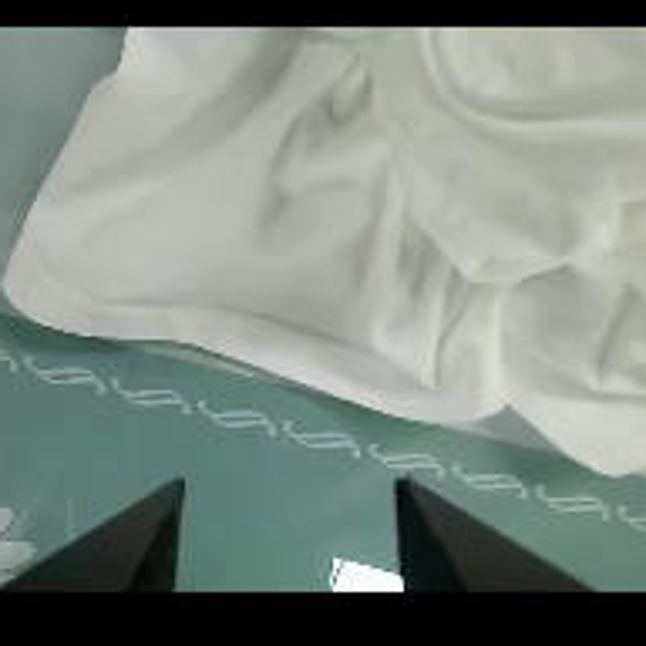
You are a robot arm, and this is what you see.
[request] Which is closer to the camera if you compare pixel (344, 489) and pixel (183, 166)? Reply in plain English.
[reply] Pixel (183, 166), by the look of it.
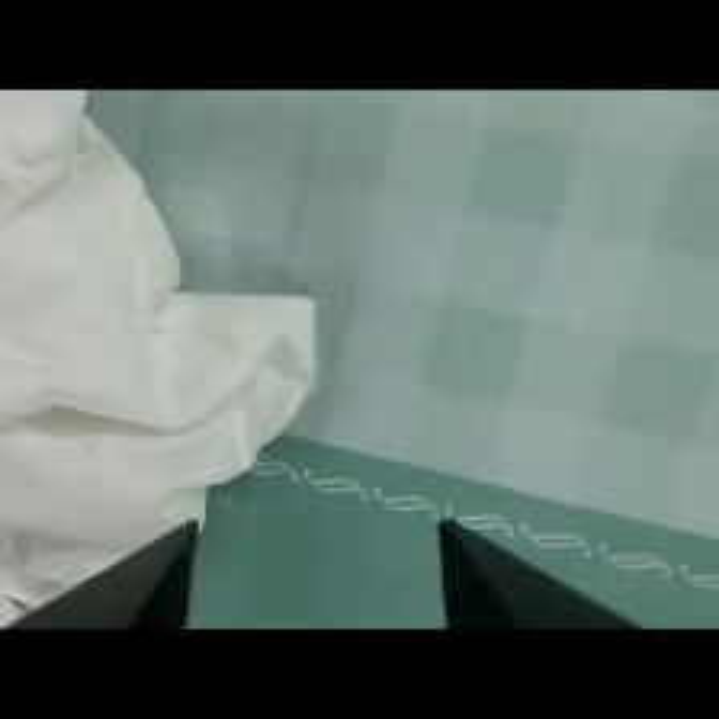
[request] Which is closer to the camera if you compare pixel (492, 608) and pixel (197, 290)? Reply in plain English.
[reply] Pixel (492, 608), by the look of it.
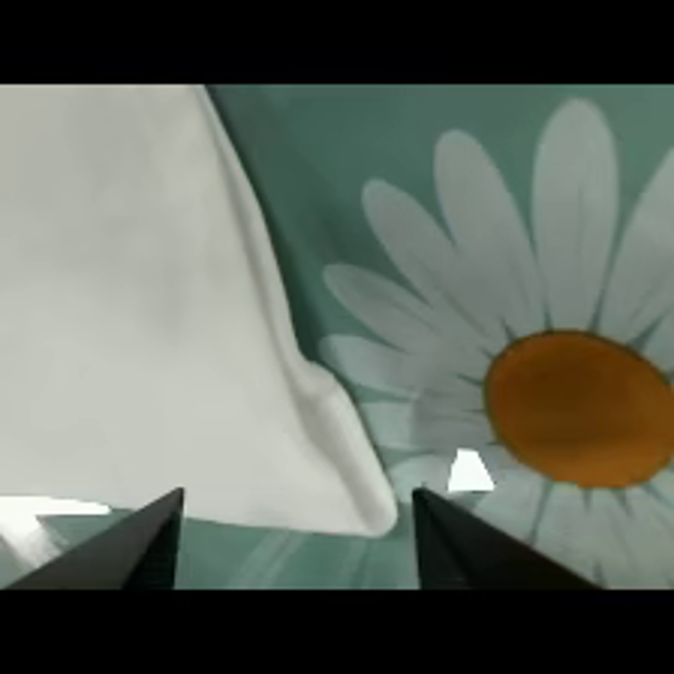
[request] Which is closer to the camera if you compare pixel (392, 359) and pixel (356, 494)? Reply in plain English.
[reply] Pixel (392, 359), by the look of it.
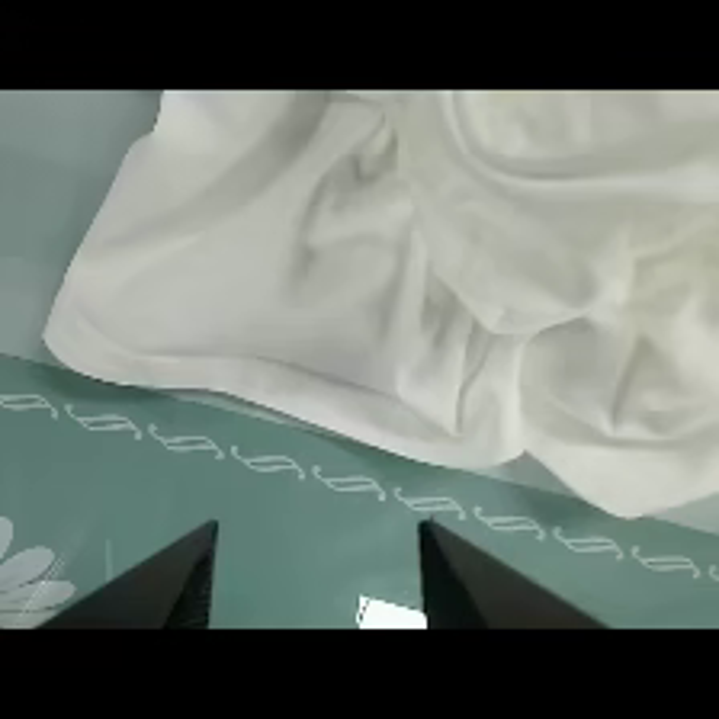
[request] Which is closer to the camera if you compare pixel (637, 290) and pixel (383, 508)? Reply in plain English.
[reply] Pixel (637, 290), by the look of it.
